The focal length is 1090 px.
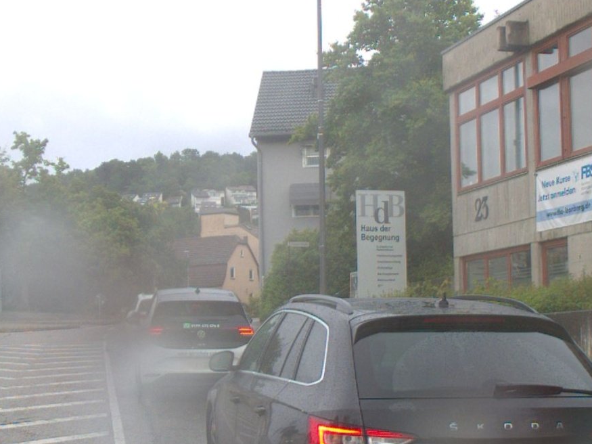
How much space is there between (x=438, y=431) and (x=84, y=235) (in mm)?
63738

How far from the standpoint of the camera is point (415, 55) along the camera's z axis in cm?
3161

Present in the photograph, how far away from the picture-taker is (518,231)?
24.2 m

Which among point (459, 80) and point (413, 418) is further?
point (459, 80)

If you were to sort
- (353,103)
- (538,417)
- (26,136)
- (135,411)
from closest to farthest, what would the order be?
(538,417) < (135,411) < (353,103) < (26,136)

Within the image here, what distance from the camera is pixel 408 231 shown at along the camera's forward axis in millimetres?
34495

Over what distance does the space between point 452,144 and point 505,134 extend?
2.62 meters

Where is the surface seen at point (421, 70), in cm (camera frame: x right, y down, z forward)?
(362, -415, 3182)

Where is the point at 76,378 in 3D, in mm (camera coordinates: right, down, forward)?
(-3840, 2613, 18901)

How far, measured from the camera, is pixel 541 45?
2343 centimetres

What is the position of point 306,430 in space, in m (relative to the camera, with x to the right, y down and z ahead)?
(0.04, 0.83, 4.53)

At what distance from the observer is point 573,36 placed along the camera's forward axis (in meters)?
22.4

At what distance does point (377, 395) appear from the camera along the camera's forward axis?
4.61 meters

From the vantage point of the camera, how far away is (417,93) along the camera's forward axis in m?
29.3

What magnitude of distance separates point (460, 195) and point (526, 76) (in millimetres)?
3994

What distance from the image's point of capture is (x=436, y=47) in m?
31.0

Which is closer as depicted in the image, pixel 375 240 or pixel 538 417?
pixel 538 417

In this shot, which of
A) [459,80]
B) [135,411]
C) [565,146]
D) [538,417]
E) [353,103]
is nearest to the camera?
[538,417]

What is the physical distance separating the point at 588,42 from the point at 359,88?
29.2 feet

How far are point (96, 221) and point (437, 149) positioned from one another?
157 ft

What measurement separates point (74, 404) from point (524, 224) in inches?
490

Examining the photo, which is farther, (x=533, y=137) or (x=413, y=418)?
(x=533, y=137)

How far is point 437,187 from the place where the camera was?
30992 mm
